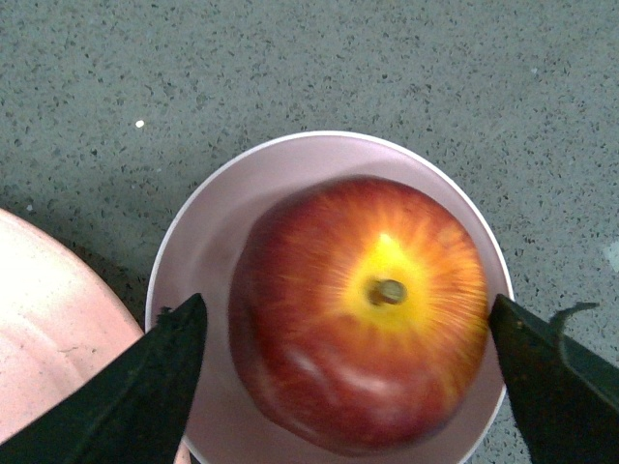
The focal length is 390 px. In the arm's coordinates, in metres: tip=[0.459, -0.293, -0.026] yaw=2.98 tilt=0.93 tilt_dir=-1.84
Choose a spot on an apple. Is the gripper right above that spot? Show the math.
Apple: pixel (363, 309)
Going straight down, the gripper lands at: (347, 307)
Gap right in the picture ~ 0.001 m
Gap up in the picture ~ -0.003 m
Picture right, in the arm's axes = (cos(yaw), sin(yaw)) = (cos(2.98), sin(2.98)) = (-0.987, 0.161)
Picture up, in the arm's axes = (-sin(yaw), cos(yaw)) = (-0.161, -0.987)
Move = gap right * picture right + gap up * picture up = 0.001 * (-0.987, 0.161) + (-0.003) * (-0.161, -0.987) = (-0.001, 0.003) m
New position = tip + move = (0.459, -0.293) + (-0.001, 0.003) = (0.458, -0.290) m
Length of the move = sqrt((-0.001)**2 + 0.003**2) = 0.003 m
Lined up (within 0.02 m)? 0.003 < 0.02, so yes
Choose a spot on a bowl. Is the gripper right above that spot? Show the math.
Bowl: pixel (214, 251)
Going straight down, the gripper lands at: (347, 307)
Gap right in the picture ~ -0.038 m
Gap up in the picture ~ 0.024 m
Picture right, in the arm's axes = (cos(yaw), sin(yaw)) = (cos(2.98), sin(2.98)) = (-0.987, 0.161)
Picture up, in the arm's axes = (-sin(yaw), cos(yaw)) = (-0.161, -0.987)
Move = gap right * picture right + gap up * picture up = -0.038 * (-0.987, 0.161) + 0.024 * (-0.161, -0.987) = (0.034, -0.030) m
New position = tip + move = (0.459, -0.293) + (0.034, -0.030) = (0.493, -0.323) m
Length of the move = sqrt(0.034**2 + (-0.030)**2) = 0.045 m
Lined up (within 0.02 m)? 0.045 >= 0.02, so no
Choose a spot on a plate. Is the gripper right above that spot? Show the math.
Plate: pixel (48, 338)
Going straight down, the gripper lands at: (347, 307)
Gap right in the picture ~ -0.093 m
Gap up in the picture ~ -0.005 m
Picture right, in the arm's axes = (cos(yaw), sin(yaw)) = (cos(2.98), sin(2.98)) = (-0.987, 0.161)
Picture up, in the arm's axes = (-sin(yaw), cos(yaw)) = (-0.161, -0.987)
Move = gap right * picture right + gap up * picture up = -0.093 * (-0.987, 0.161) + (-0.005) * (-0.161, -0.987) = (0.093, -0.010) m
New position = tip + move = (0.459, -0.293) + (0.093, -0.010) = (0.552, -0.303) m
Length of the move = sqrt(0.093**2 + (-0.010)**2) = 0.094 m
Lined up (within 0.02 m)? 0.094 >= 0.02, so no
